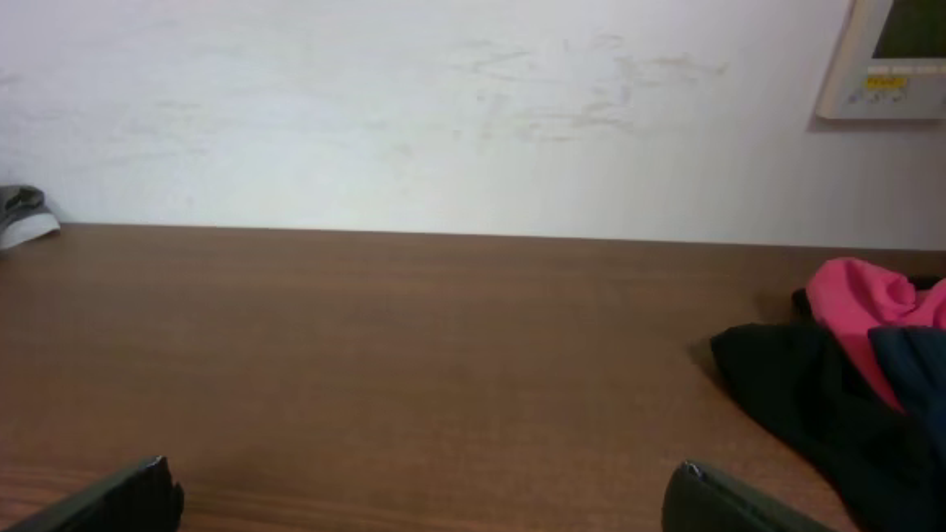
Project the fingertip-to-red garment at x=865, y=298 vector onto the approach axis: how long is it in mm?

roughly 286 mm

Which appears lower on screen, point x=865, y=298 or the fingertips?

the fingertips

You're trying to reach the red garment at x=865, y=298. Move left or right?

right

